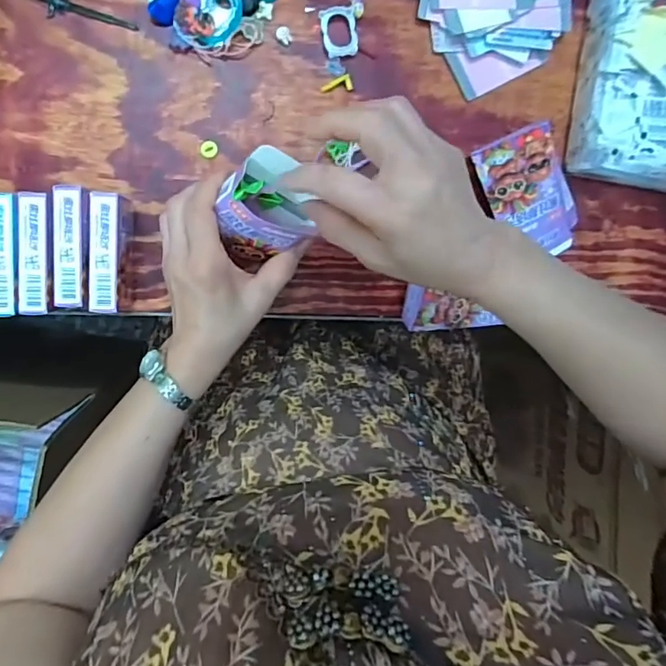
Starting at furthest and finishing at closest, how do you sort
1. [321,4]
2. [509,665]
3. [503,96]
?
[503,96]
[321,4]
[509,665]

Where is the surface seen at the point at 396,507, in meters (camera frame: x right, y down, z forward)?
(0.028, 0.084, 0.274)

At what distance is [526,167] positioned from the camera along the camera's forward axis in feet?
1.55

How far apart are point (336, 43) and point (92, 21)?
21.7cm

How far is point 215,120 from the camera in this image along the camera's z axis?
44.0 cm

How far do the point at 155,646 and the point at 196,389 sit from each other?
0.17 metres

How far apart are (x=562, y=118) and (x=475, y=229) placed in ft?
0.94

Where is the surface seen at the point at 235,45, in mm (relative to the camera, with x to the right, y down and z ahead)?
(-89, -259, 431)

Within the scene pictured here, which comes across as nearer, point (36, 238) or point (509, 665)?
point (509, 665)

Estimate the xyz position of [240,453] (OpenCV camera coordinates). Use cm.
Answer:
(-7.4, 8.9, 40.2)

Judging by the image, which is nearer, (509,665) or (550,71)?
(509,665)

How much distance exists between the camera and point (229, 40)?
1.393 ft

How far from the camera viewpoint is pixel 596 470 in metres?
0.80

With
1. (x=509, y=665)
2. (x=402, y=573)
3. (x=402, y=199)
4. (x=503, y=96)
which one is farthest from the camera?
(x=503, y=96)

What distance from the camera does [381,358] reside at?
52.8 cm

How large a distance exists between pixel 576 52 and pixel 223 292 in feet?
1.39

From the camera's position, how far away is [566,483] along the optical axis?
2.807 ft

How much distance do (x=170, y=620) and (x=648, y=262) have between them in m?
0.53

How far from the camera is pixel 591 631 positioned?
236 mm

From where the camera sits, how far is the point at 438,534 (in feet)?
0.86

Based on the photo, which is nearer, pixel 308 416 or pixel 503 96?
pixel 308 416

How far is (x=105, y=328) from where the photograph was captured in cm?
102.6
